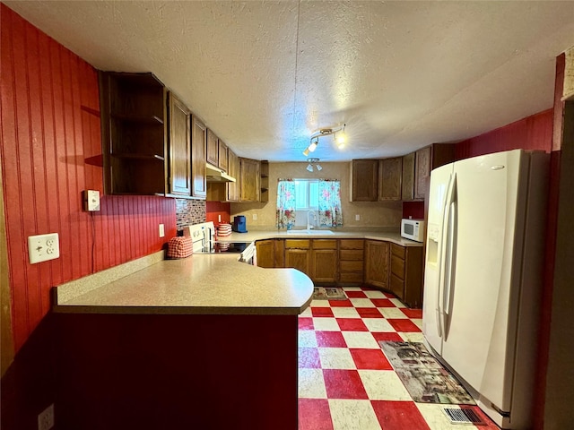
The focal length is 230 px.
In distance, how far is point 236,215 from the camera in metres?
4.20

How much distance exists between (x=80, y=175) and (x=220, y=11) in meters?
1.05

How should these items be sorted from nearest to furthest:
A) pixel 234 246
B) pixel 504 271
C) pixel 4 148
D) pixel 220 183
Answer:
pixel 4 148 → pixel 504 271 → pixel 234 246 → pixel 220 183

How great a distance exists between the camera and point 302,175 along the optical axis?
420cm

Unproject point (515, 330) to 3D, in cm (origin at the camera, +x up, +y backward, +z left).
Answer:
(-67, -135, -133)

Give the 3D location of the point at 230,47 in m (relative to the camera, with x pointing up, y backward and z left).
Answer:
(0.79, -1.10, 0.27)

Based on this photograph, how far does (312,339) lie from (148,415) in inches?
57.6

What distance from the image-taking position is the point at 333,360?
1967mm

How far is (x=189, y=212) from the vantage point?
259 centimetres

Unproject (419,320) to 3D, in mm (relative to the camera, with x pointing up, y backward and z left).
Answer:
(-1203, -2646, -1510)

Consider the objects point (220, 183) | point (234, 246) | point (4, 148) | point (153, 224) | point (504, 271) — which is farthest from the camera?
point (220, 183)

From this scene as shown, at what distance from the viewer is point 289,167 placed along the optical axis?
419 cm

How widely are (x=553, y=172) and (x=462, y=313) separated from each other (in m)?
1.01

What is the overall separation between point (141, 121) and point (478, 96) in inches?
87.4

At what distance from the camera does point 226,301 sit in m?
1.13

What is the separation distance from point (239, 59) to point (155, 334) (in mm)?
1461

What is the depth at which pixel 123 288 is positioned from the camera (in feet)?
4.27

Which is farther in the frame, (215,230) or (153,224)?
(215,230)

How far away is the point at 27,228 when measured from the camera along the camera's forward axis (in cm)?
97

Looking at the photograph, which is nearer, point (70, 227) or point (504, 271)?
point (70, 227)

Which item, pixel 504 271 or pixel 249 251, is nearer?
pixel 504 271

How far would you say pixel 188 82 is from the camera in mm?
1416

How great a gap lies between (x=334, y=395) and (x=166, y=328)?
4.10 feet
